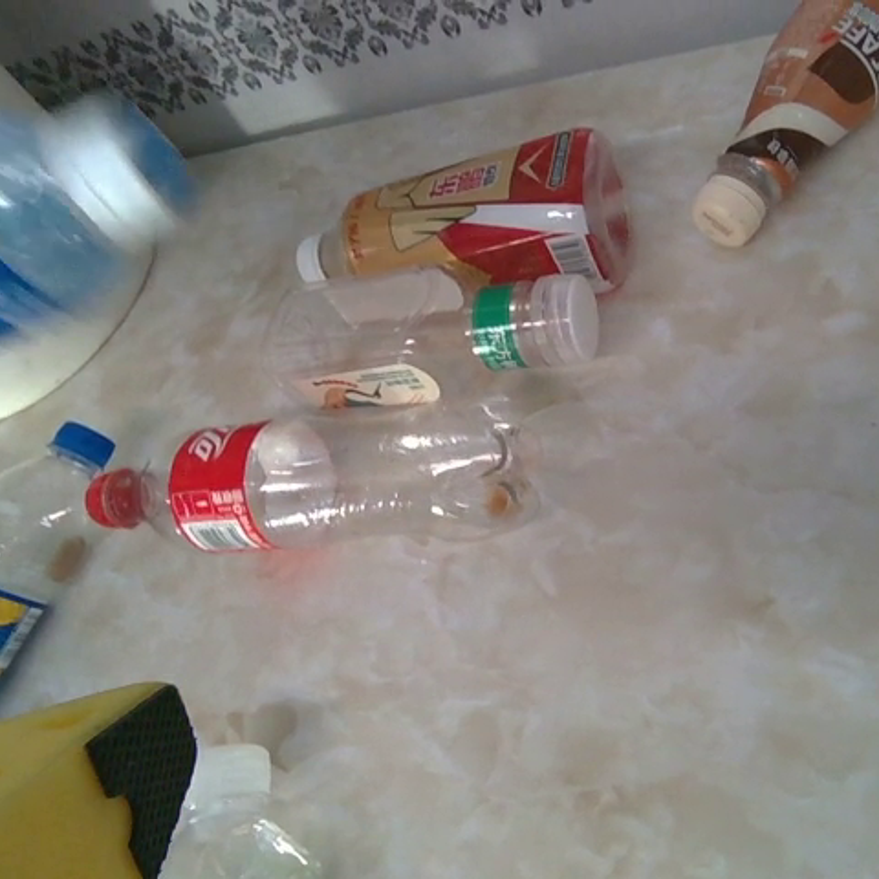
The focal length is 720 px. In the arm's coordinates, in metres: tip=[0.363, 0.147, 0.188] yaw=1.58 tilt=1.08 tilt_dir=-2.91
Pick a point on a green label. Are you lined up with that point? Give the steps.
Green label: pixel (495, 343)
Where the gripper would land if it went straight down: (745, 834)
Error right in the picture ≈ -0.071 m
Error up in the picture ≈ 0.190 m
Picture right, in the arm's axes = (cos(yaw), sin(yaw)) = (cos(1.58), sin(1.58)) = (-0.009, 1.000)
Picture up, in the arm's axes = (-sin(yaw), cos(yaw)) = (-1.000, -0.009)
Move = error right × picture right + error up × picture up = -0.071 × (-0.009, 1.000) + 0.190 × (-1.000, -0.009) = (-0.189, -0.073) m
Goal = tip + move = (0.363, 0.147) + (-0.189, -0.073) = (0.174, 0.074) m
Distance to move = √((-0.189)² + (-0.073)²) = 0.203 m
Lined up (within 0.02 m)? 0.203 ≥ 0.02, so no
